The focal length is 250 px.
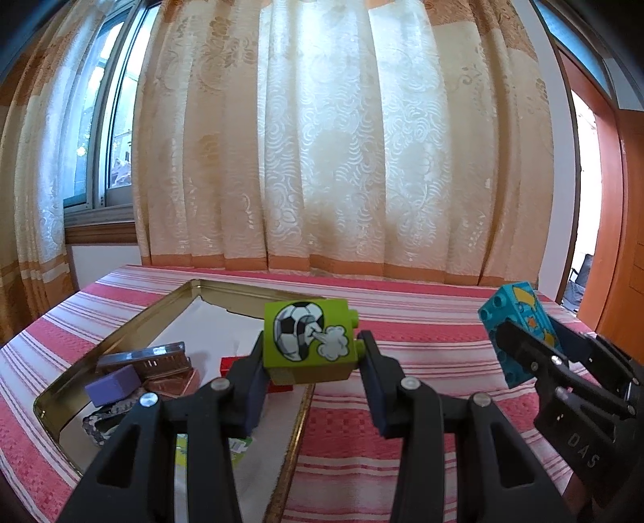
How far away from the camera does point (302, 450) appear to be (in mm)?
155

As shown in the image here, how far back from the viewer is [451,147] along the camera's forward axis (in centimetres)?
40.4

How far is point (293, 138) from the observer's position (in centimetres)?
40.5

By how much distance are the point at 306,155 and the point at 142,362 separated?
464 mm

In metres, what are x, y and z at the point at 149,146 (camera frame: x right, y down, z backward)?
(-0.370, -0.289, -0.403)

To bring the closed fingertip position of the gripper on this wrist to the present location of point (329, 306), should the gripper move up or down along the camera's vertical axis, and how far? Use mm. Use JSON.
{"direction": "up", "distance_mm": 21}

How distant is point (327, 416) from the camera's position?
19.2cm

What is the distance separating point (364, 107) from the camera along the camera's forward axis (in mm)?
376

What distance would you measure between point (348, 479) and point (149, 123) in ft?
2.224

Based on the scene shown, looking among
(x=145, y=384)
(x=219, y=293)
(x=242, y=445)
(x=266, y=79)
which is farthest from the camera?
(x=266, y=79)

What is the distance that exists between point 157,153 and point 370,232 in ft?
1.624

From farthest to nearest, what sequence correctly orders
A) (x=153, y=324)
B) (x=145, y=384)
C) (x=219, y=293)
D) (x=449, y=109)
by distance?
(x=449, y=109)
(x=219, y=293)
(x=153, y=324)
(x=145, y=384)

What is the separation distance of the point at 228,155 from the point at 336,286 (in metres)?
0.336

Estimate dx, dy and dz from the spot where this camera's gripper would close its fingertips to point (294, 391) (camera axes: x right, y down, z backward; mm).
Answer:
(-19, 73, -80)

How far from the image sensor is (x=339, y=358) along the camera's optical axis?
9.4cm

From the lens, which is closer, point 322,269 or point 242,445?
point 242,445

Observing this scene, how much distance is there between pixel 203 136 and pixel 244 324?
0.385m

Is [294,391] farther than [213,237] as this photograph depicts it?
No

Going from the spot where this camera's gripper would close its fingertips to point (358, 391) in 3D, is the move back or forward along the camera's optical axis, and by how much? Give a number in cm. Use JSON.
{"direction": "forward", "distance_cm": 9.2}

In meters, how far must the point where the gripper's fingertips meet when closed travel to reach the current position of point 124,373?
0.157

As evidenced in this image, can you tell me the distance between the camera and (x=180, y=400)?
70 mm

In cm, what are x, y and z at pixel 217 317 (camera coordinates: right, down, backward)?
(-13.4, 5.8, -31.4)

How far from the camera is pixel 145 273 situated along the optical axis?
1.525 feet

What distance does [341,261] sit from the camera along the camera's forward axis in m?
0.513

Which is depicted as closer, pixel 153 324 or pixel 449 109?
pixel 153 324

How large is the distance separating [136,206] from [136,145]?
148 mm

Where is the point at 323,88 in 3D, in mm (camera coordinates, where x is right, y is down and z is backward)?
(17, -388, -404)
